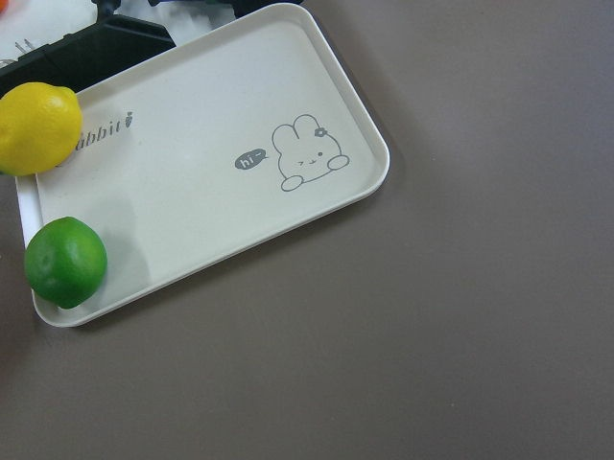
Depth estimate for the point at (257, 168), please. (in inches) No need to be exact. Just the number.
15
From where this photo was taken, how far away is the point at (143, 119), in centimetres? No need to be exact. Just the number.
42
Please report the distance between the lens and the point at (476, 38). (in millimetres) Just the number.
383
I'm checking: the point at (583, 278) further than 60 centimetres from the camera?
no
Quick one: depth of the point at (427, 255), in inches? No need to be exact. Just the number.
13
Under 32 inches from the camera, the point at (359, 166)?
yes
